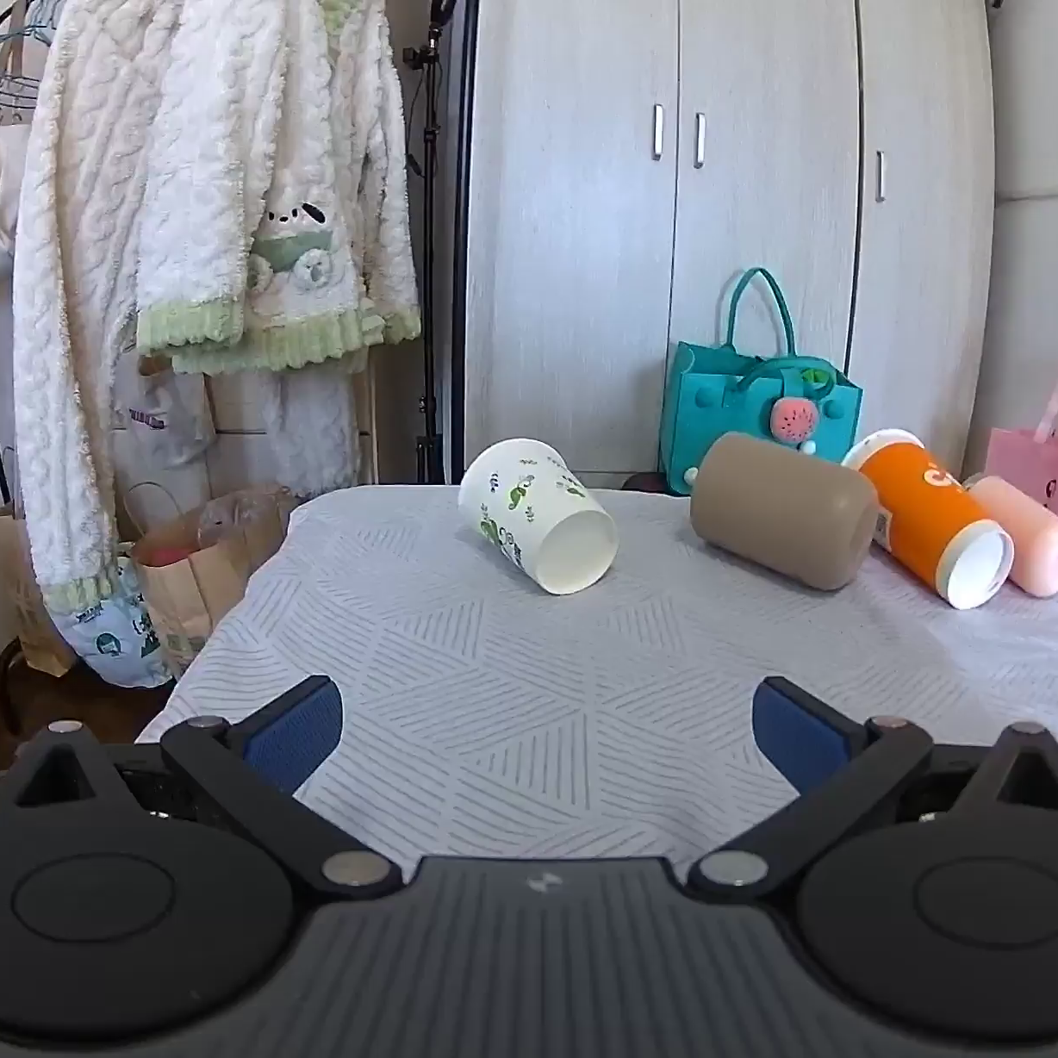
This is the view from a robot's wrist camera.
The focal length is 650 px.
1. length the white paper cup at pixel (520, 495) please
around 9.8 centimetres
2. Exceeds 4 centimetres in width: the white paper cup at pixel (520, 495)?
yes
3. How far apart are the teal bag at pixel (793, 398) and the brown paper bag at pixel (46, 651) in real space, point to point?
That's roughly 141.4 centimetres.
4. What's the length of the vector from the orange cup at pixel (931, 523) to the white paper cup at pixel (520, 495)?
Around 25.8 centimetres.
5. Which is at a greater distance from the camera, the teal bag at pixel (793, 398) or the orange cup at pixel (931, 523)?
Looks like the teal bag.
6. I want the one farther from the camera, the brown paper bag at pixel (46, 651) or the white paper cup at pixel (520, 495).
Looks like the brown paper bag.
